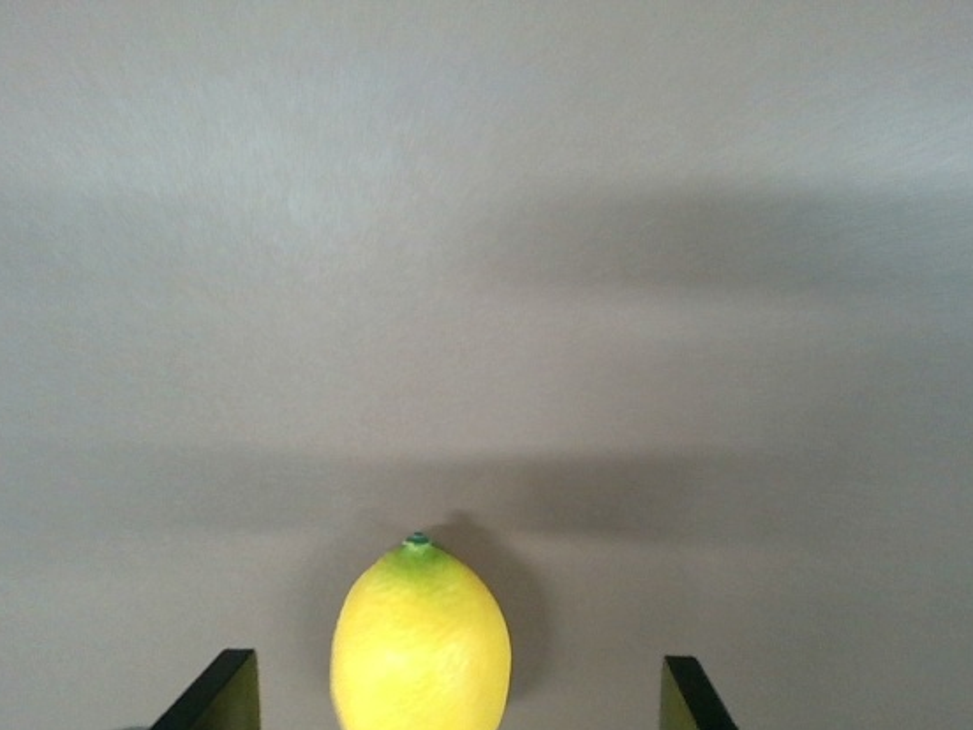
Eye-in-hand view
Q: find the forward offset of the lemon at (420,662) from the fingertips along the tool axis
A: about 25 millimeters
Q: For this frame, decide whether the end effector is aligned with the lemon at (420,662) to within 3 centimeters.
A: yes
